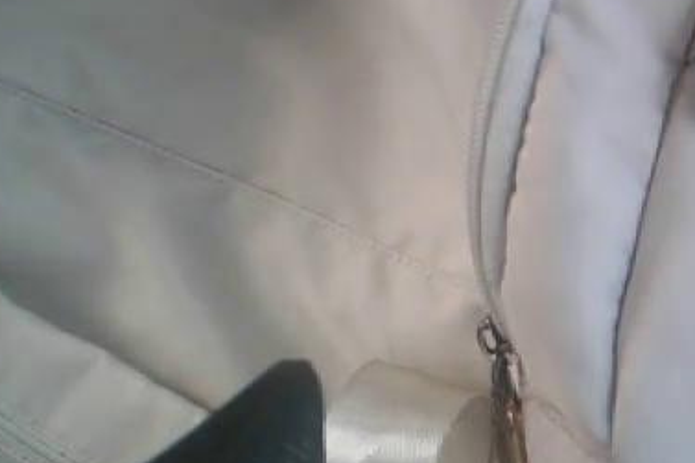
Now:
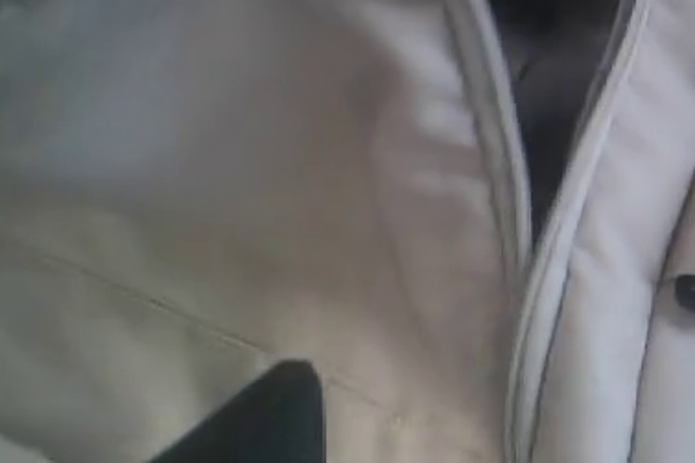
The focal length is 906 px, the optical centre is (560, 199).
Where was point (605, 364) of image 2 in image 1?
[599, 165]
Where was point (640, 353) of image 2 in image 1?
[648, 151]
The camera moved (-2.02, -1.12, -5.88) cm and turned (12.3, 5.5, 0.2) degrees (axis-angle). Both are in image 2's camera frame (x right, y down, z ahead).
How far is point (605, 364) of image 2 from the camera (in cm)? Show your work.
In image 1: (599, 165)
Lens distortion: small
Corrected for the turn = (599, 165) rotated by (-12.3, -5.5, -0.2) degrees = (512, 361)
Parallax in x = 512 - 605 = -93 px
Pixels from centre = 512 - 560 = -48 px
Depth = (focal length * move right - pixels from centre * move ahead) / parallax = (906 * (-2.02) - (-48) * (-5.88)) / (-93) = (-1830.12 - 282.24) / (-93) = -2112.36 / (-93) = 22.7 cm
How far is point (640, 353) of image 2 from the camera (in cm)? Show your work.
In image 1: (648, 151)
Lens distortion: small
Corrected for the turn = (648, 151) rotated by (-12.3, -5.5, -0.2) degrees = (561, 347)
Parallax in x = 561 - 640 = -79 px
Pixels from centre = 561 - 560 = 1 px
Depth = (focal length * move right - pixels from centre * move ahead) / parallax = (906 * (-2.02) - 1 * (-5.88)) / (-79) = (-1830.12 - (-5.88)) / (-79) = -1824.24 / (-79) = 23.1 cm
